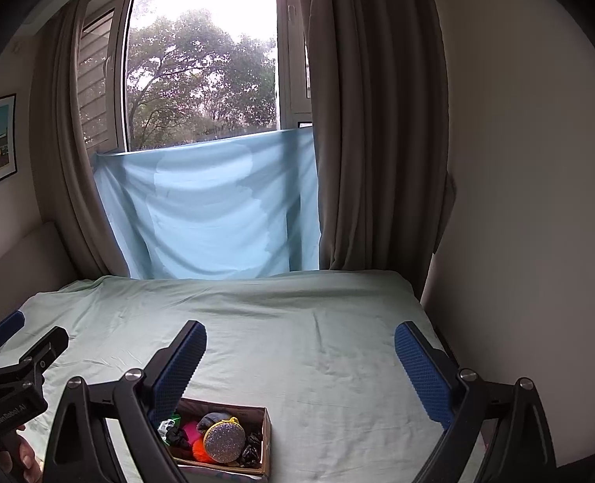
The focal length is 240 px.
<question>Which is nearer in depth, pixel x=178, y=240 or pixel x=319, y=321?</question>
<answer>pixel x=319, y=321</answer>
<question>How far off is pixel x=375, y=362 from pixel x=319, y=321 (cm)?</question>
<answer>22.6</answer>
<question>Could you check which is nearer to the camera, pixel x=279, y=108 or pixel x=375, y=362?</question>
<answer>pixel x=375, y=362</answer>
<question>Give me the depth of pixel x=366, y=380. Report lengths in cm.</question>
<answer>52.0</answer>
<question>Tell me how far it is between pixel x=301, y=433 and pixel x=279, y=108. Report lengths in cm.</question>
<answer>114.9</answer>
